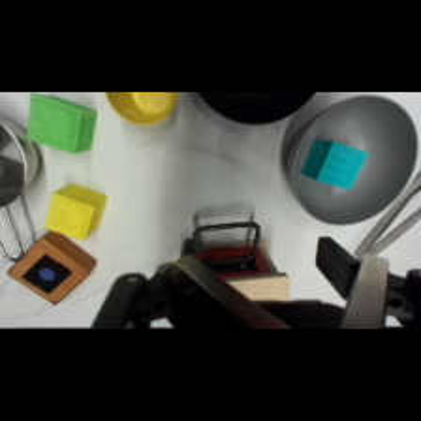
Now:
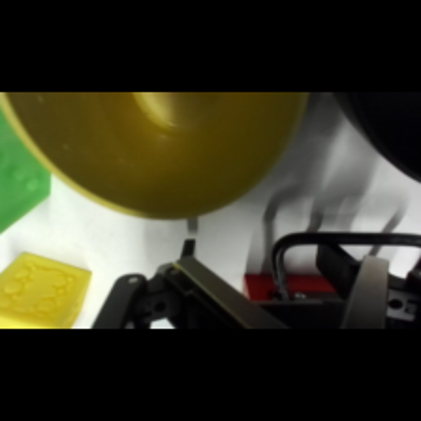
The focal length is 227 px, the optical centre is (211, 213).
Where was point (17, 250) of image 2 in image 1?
[69, 181]
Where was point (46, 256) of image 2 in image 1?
[83, 186]
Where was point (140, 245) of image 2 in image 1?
[134, 177]
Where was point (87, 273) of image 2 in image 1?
[105, 196]
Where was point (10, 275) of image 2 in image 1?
[68, 188]
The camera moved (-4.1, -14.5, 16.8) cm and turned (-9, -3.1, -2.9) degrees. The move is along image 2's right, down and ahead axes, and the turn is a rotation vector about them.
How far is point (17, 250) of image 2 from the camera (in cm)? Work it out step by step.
Match in image 1: (69, 181)
Lens distortion: small
With the camera's turn undone = (69, 181) rotated by (9, 3.1, 2.9) degrees = (83, 138)
Disparity in y = 138 − 250 = -112 px
Pixels from centre = 138 − 213 = -75 px
Depth = (focal length × move down − pixels from centre × move ahead) / disparity = (227 × (-14.5) − (-75) × 16.8) / (-112) = (-3291.5 − (-1260)) / (-112) = -2031.5 / (-112) = 18.1 cm
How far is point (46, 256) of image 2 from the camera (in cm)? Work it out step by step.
Match in image 1: (83, 186)
Lens distortion: small
With the camera's turn undone = (83, 186) rotated by (9, 3.1, 2.9) degrees = (97, 144)
Disparity in y = 144 − 256 = -112 px
Pixels from centre = 144 − 213 = -69 px
Depth = (focal length × move down − pixels from centre × move ahead) / disparity = (227 × (-14.5) − (-69) × 16.8) / (-112) = (-3291.5 − (-1159.2)) / (-112) = -2132.3 / (-112) = 19.0 cm
